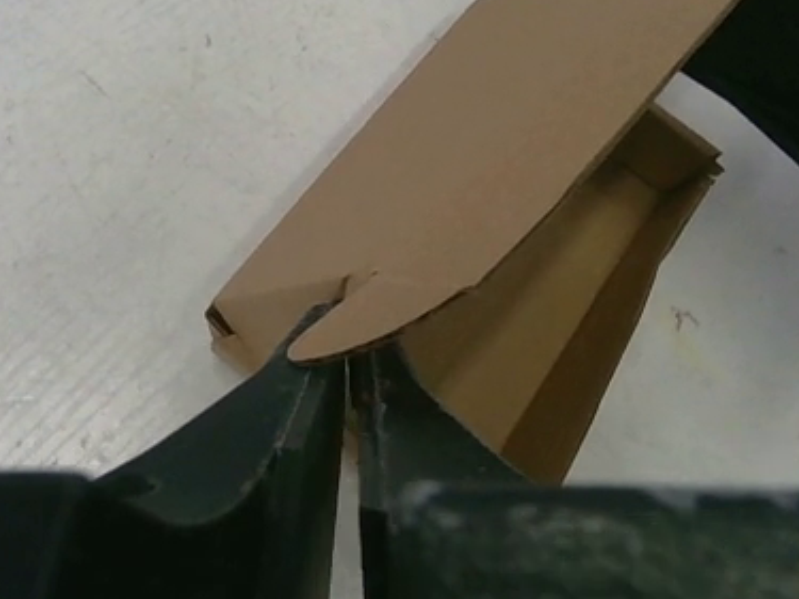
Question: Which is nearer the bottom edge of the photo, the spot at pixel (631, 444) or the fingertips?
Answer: the spot at pixel (631, 444)

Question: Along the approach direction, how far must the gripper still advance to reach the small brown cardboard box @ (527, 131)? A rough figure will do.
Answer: approx. 3 cm

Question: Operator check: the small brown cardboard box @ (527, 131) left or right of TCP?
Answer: right

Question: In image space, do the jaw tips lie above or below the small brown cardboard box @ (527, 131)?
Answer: below

